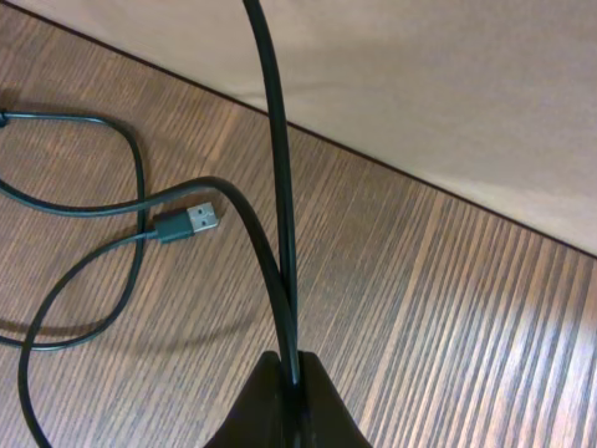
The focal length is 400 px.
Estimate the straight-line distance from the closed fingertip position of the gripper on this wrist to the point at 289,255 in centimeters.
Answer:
2.7

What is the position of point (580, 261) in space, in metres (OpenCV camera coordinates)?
(0.163, 0.022, 0.235)

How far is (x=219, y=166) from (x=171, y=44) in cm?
6.2

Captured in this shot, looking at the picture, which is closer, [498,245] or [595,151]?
[595,151]

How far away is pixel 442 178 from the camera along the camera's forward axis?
216 millimetres

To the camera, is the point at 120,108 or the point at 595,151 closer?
the point at 595,151

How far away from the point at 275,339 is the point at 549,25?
168 mm

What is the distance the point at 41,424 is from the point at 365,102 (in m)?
0.210

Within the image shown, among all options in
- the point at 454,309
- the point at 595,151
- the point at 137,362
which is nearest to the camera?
the point at 595,151

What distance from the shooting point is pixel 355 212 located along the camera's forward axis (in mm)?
219

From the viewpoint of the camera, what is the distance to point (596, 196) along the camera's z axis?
172mm

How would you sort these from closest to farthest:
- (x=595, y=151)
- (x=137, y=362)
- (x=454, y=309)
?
(x=595, y=151) < (x=137, y=362) < (x=454, y=309)

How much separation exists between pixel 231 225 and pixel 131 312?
0.066m

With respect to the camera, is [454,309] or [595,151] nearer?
[595,151]

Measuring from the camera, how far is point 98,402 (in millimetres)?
191

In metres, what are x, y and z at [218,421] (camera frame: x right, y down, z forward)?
(-0.040, 0.097, 0.198)

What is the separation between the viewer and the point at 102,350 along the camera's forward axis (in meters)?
0.194

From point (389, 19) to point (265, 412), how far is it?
0.112 metres

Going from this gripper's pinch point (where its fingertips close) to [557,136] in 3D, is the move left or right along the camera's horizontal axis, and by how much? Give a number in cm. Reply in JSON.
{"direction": "right", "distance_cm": 9.4}

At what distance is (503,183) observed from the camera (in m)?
0.194

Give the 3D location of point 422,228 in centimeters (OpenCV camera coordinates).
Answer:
(6.8, 0.2, 22.4)

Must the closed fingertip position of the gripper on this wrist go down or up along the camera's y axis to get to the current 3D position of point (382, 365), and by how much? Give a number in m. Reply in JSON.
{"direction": "down", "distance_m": 0.039}

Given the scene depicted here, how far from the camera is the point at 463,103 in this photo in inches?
5.79

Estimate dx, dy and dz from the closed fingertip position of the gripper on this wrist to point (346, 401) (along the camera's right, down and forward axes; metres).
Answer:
(0.027, 0.057, 0.113)

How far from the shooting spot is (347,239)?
0.217m

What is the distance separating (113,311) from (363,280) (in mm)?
127

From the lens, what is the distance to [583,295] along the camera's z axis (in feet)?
0.765
